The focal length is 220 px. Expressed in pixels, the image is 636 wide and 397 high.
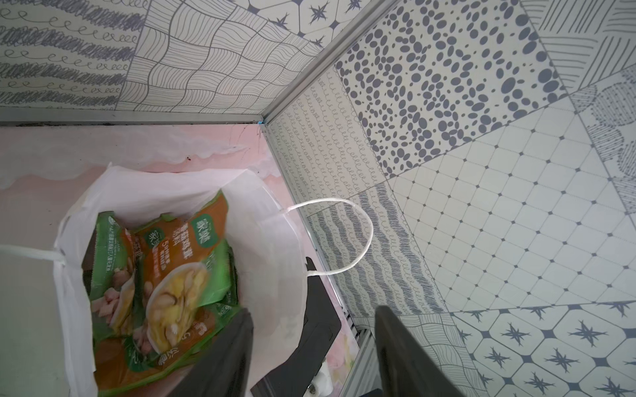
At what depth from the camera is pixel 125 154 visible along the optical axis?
0.392 metres

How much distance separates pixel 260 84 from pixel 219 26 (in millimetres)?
209

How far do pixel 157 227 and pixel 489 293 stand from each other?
2.179ft

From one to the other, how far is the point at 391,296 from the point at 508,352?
0.887 feet

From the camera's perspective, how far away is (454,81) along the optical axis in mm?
456

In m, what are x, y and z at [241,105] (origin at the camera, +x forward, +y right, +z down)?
(0.622, -0.202, -0.230)

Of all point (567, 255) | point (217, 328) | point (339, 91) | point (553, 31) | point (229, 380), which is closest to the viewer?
point (229, 380)

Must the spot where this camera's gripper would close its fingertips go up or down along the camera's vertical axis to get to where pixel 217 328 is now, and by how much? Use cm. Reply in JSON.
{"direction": "down", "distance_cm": 8.9}

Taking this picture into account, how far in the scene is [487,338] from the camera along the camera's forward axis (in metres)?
0.531

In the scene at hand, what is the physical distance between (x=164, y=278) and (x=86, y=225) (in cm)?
13.0

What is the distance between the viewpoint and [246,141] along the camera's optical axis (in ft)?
2.024

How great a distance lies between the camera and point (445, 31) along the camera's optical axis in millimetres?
448

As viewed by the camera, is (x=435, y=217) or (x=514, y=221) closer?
(x=514, y=221)

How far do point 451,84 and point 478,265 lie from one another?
37.9 cm

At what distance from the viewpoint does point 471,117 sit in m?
0.453

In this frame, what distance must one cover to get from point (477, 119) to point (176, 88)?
0.605m

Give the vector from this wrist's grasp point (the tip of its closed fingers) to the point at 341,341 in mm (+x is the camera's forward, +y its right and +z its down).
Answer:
(517, 75, 332)

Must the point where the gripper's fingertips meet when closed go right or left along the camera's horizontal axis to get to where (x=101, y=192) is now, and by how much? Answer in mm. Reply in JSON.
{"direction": "left", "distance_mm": 158}

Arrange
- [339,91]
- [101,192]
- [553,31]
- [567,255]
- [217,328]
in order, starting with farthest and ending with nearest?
[339,91]
[567,255]
[553,31]
[217,328]
[101,192]

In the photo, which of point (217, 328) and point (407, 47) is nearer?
point (217, 328)

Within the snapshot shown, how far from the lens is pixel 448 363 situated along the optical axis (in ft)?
1.970

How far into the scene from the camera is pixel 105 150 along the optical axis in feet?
1.223

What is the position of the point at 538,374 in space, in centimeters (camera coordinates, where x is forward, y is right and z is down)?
(49.2, 49.7, 37.6)

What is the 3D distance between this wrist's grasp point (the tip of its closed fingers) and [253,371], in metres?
0.158

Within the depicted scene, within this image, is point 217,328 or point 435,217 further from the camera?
point 435,217

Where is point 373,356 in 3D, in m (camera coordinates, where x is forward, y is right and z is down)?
(0.688, 0.186, 0.474)

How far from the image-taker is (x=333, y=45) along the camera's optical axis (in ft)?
1.816
